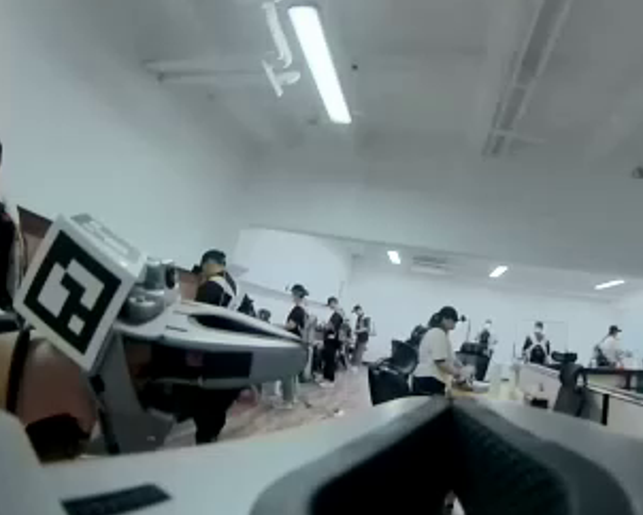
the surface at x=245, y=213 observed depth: 13.6 feet.
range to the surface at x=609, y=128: 7.3 feet.
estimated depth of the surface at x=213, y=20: 8.1 feet.
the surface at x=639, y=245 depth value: 8.0 feet.
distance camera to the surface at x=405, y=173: 11.8 feet.
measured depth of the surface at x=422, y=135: 11.4 feet.
